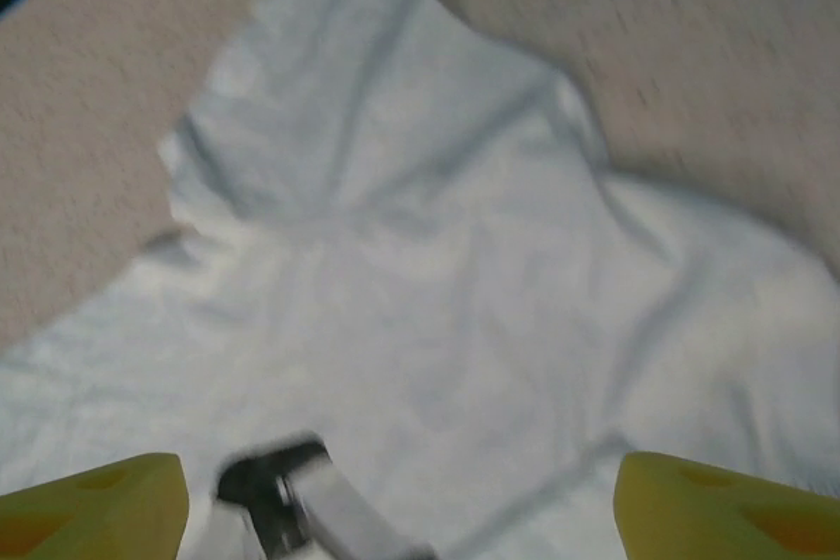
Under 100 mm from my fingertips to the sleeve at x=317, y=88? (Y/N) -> N
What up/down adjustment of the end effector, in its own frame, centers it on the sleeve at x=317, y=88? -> up: 30 mm
